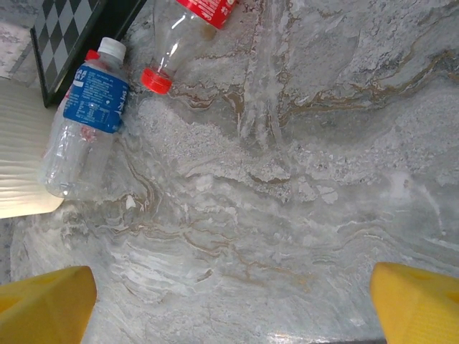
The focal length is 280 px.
the red-capped bottle at pixel (187, 24) position wrt fingertips: Left 4.1 cm, up 8.6 cm, forward 22.8 cm.
Up or down in image to aim the gripper at the red cap at pixel (152, 80): Up.
the red cap at pixel (152, 80) left/right from fingers: Left 7.7 cm.
